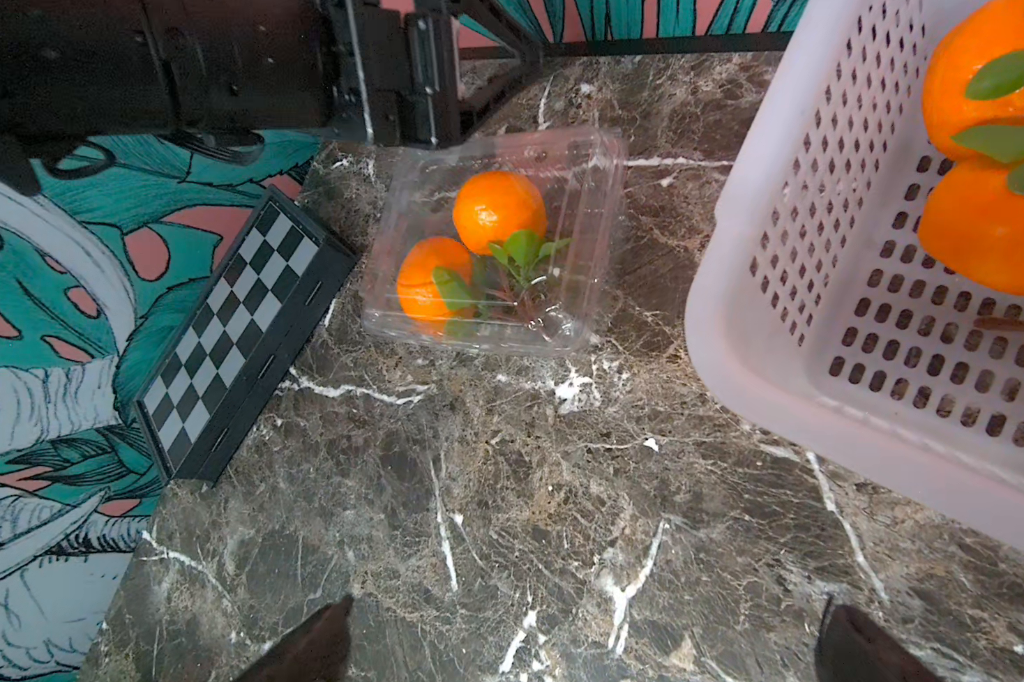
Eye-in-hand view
To grasp the small round bright-orange fruit located at (497, 206), what opening width is needed? Roughly 58 mm
Estimate the distance from the camera to the orange located at (1022, 245). Roughly 175 mm
Camera distance of the small round bright-orange fruit located at (497, 206)? Roughly 295 mm
How far does the camera sit from the white basket? Roughly 242 mm
